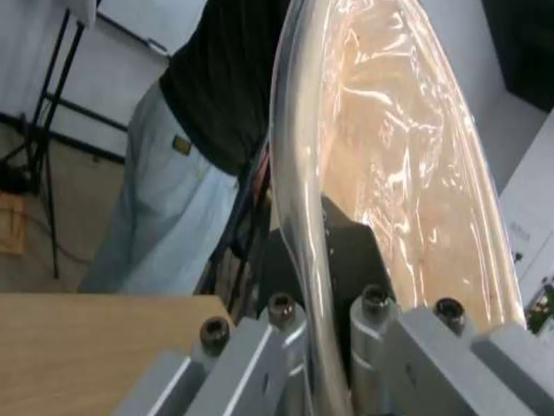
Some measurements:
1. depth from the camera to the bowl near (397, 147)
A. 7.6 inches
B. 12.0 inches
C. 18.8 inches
A
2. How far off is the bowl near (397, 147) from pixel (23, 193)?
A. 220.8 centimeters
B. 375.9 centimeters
A
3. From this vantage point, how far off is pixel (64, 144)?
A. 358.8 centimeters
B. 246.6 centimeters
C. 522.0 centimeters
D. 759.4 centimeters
B
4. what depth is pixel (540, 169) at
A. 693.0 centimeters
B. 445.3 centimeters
B
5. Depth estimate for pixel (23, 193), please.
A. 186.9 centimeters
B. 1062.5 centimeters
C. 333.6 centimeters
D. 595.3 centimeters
A
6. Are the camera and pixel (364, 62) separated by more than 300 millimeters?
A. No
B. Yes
A
